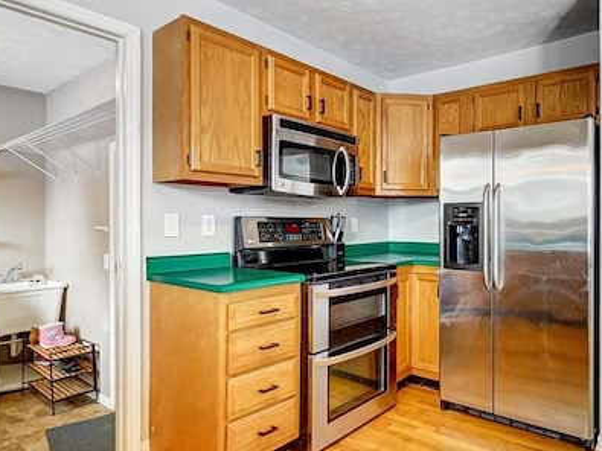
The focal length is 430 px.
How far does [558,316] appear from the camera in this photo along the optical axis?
2.15 metres

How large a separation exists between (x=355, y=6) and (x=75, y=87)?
2599 mm

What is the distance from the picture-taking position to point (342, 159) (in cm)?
287

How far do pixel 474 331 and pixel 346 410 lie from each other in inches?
35.3

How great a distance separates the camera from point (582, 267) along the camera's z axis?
206 centimetres

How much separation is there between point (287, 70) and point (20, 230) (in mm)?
3047

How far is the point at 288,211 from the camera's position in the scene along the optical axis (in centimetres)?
315

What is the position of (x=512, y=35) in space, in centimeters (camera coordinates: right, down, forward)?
(154, -138, 287)

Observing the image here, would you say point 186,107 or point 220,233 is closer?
point 186,107

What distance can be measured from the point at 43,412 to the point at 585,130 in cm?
381

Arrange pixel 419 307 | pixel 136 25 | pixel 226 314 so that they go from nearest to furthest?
pixel 226 314 < pixel 136 25 < pixel 419 307

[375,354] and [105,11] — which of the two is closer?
[105,11]

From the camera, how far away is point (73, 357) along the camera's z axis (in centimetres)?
351

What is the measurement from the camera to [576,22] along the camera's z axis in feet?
8.43

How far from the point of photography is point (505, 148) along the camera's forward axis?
2.33 metres

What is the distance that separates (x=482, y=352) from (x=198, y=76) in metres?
2.22

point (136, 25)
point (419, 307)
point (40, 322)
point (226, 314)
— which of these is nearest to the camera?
point (226, 314)

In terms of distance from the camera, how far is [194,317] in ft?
6.93

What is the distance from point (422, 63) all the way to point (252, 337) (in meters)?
2.72

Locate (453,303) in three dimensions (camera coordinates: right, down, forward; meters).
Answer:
(0.98, 0.50, 2.61)

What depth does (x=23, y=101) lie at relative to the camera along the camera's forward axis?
4.35 meters

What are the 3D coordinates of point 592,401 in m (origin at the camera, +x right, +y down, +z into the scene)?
(1.54, 0.94, 2.06)

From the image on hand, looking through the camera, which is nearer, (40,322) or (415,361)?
(415,361)
